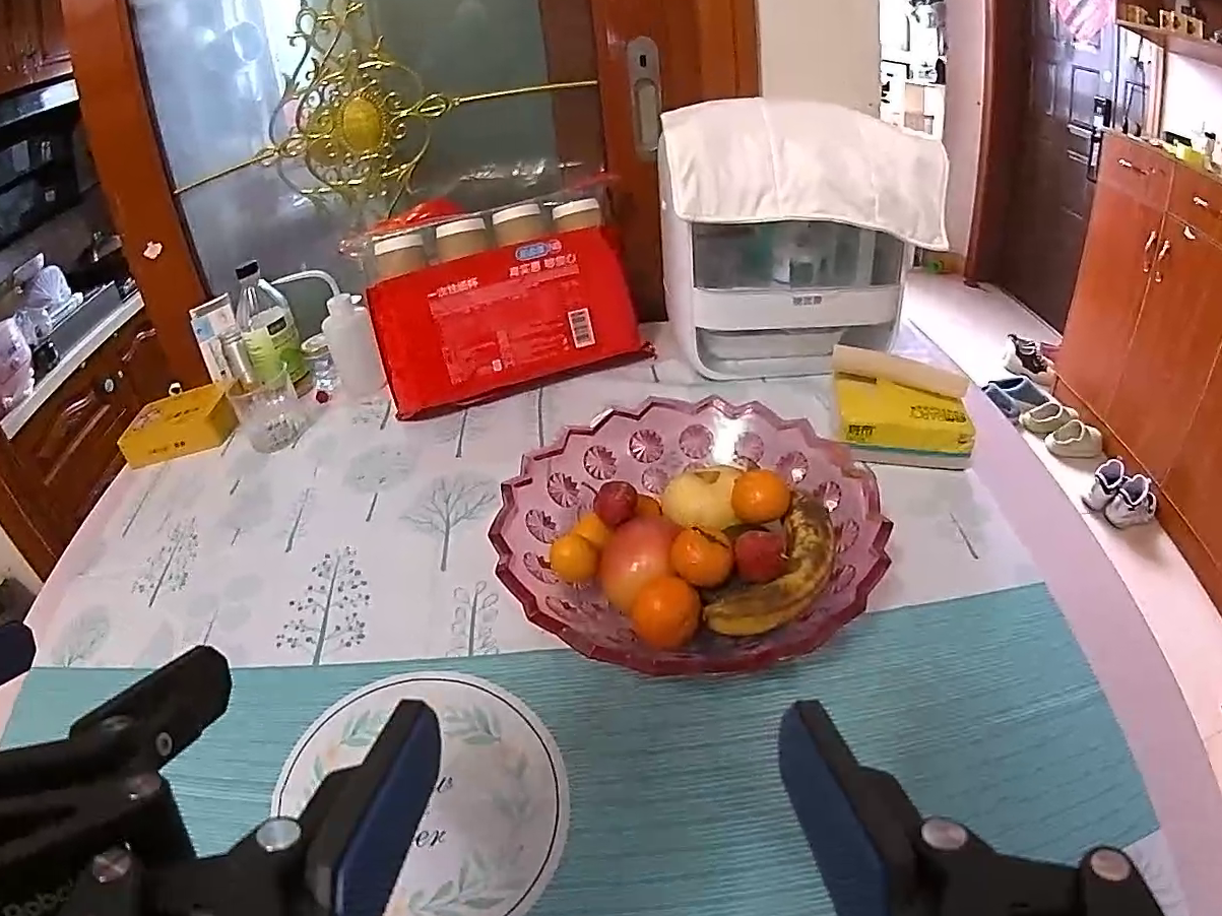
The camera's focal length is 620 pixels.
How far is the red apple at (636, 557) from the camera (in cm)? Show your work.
Physical span ≈ 6.4 cm
Endpoints: (602, 588), (673, 524)
Span in the image = √((673 − 602)² + (588 − 524)²) = 96 px
Depth = focal length × physical span ÷ span in the image = 620 × 6.4 ÷ 96 = 41.3 cm
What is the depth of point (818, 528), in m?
0.41
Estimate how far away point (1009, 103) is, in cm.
197.0
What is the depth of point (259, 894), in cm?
6.3
